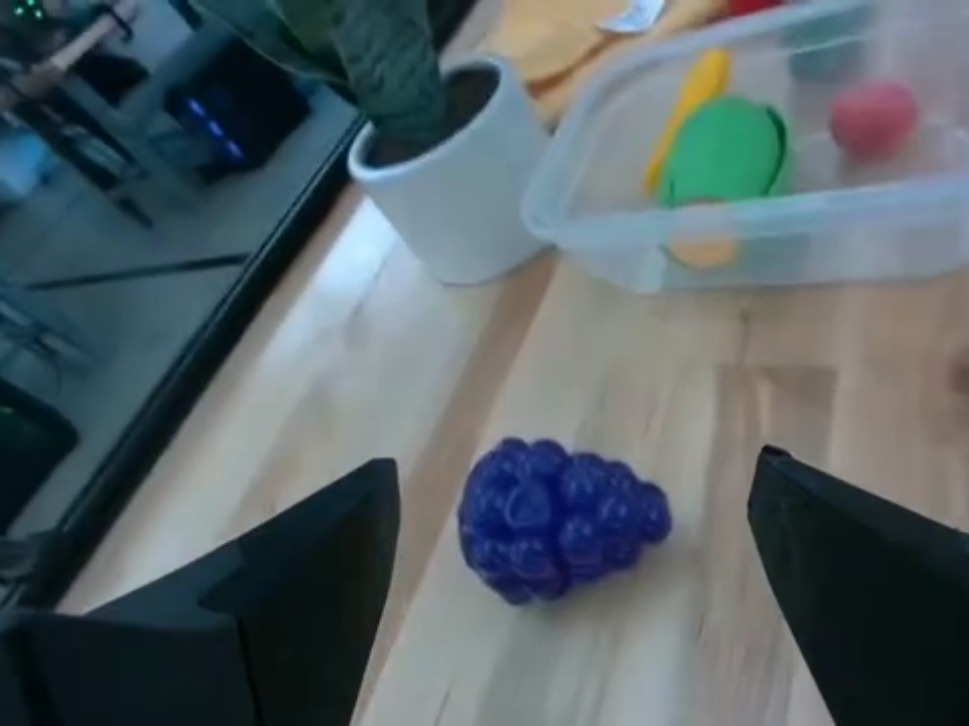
After a horizontal flip (left swapped with right), which half of the image would the purple berry at (657,521) be in, right or left?
Answer:
left
To tow the purple berry at (657,521) toward the nearer side edge of the picture, do you pull it right?
Answer:
yes
